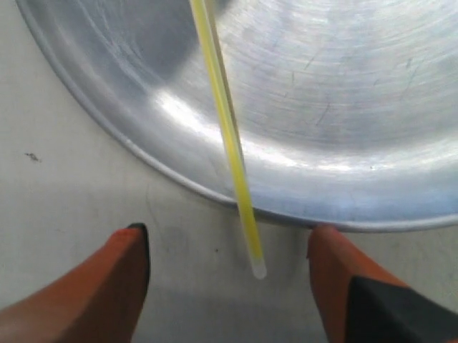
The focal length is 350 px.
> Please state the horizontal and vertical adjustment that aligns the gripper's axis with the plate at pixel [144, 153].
Left 3.4 cm, then up 2.5 cm
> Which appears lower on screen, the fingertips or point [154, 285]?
Point [154, 285]
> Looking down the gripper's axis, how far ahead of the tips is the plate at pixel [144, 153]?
2.7 cm
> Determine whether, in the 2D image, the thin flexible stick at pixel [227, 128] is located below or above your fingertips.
Above
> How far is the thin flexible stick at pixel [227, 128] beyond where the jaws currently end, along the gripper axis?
3.0 cm
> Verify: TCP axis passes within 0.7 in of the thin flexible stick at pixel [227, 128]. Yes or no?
No
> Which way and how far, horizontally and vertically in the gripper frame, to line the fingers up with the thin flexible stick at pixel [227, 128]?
Left 0.2 cm, then up 3.4 cm
